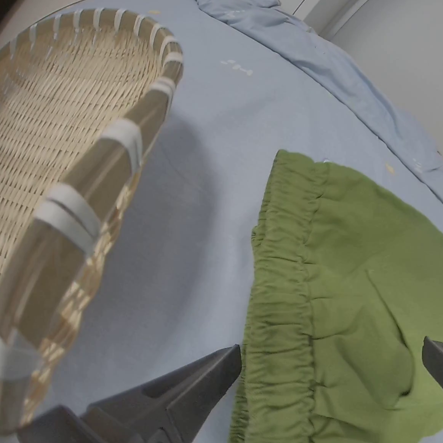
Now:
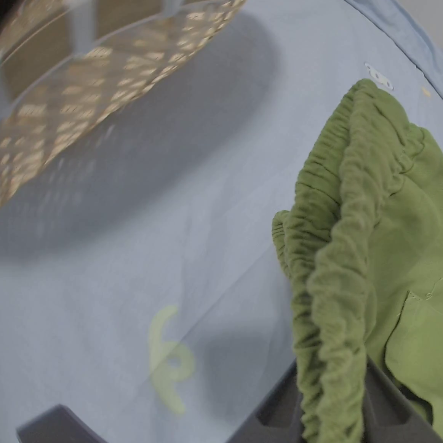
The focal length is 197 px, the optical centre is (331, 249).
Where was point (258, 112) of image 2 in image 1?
[193, 297]
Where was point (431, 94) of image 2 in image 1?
[395, 167]
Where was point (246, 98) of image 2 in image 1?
[177, 278]
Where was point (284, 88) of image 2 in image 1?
[222, 246]
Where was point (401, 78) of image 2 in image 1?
[363, 163]
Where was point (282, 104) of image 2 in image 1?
[221, 273]
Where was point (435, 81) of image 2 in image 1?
[398, 150]
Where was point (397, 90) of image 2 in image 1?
hidden
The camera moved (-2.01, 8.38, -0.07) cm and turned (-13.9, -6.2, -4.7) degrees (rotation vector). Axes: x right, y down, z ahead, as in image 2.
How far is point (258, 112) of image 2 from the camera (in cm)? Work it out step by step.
Match in image 1: (193, 297)
Lens distortion: too large to triangulate
Depth by eye ≈ 10.6 cm
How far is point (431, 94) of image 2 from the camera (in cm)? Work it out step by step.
Match in image 1: (395, 167)
Lens distortion: too large to triangulate
Depth by eye ≈ 34.2 cm
